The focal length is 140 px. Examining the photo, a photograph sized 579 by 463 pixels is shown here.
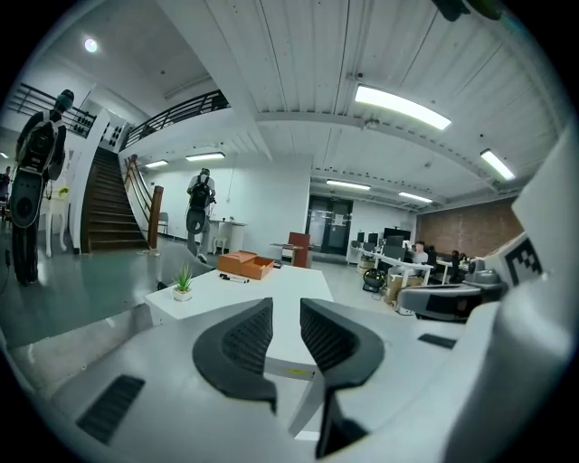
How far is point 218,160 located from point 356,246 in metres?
5.01

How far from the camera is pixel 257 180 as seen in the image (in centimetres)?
324.9

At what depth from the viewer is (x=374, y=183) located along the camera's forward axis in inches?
142.72

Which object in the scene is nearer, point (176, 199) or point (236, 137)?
point (236, 137)

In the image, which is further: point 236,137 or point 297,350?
point 236,137

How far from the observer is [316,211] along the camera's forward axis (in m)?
4.43

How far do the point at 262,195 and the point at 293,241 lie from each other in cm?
134.8

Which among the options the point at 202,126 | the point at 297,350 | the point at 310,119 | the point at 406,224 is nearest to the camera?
the point at 297,350

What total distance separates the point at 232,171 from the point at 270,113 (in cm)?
192.7

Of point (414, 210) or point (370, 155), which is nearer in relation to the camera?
point (370, 155)

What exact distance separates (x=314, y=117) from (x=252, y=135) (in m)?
1.29

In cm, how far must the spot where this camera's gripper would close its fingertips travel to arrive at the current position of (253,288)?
50.5

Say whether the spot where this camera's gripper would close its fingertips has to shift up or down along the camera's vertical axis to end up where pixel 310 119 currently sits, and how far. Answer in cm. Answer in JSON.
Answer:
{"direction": "up", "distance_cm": 179.8}

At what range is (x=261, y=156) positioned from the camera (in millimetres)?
3245

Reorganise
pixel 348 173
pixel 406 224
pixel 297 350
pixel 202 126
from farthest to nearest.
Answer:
pixel 406 224 → pixel 348 173 → pixel 202 126 → pixel 297 350

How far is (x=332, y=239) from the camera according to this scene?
4371 millimetres

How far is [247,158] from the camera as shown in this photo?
328.2cm

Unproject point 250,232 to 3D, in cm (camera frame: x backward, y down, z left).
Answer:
(-325.6, 2.2, 95.8)

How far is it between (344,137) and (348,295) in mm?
3064

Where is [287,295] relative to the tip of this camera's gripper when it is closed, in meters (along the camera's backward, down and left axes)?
(-0.434, 0.213, 0.017)

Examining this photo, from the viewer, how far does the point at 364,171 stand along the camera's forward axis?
11.154ft

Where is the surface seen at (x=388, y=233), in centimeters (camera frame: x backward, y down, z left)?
(-426.3, 6.4, -353.7)

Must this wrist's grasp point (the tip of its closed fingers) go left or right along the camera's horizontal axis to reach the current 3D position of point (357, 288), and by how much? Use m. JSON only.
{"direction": "right", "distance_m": 1.538}

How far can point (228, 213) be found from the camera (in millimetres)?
3311

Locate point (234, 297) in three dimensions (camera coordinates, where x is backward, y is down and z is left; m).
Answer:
(-0.454, 0.239, 0.200)

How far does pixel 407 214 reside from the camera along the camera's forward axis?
4225 mm

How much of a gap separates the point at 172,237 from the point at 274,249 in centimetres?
338.1
